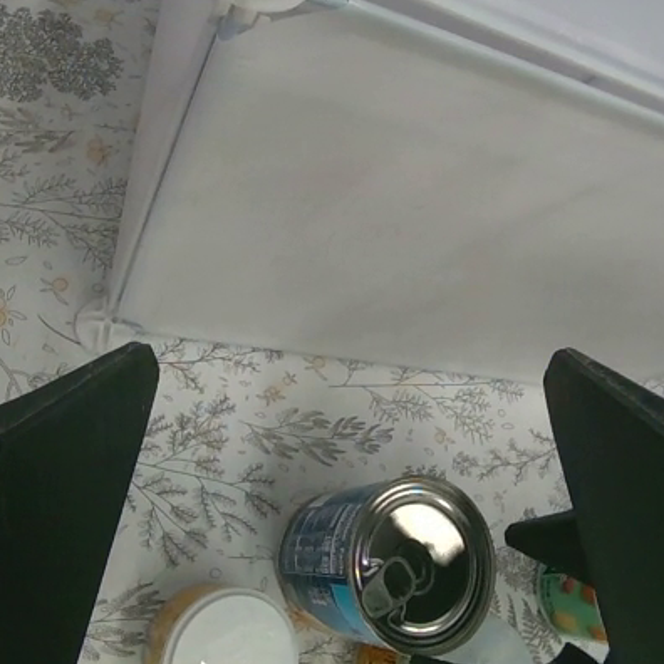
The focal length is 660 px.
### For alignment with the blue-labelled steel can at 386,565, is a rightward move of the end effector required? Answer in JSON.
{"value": true}

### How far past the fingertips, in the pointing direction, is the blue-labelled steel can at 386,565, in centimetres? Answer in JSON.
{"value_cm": 1.6}

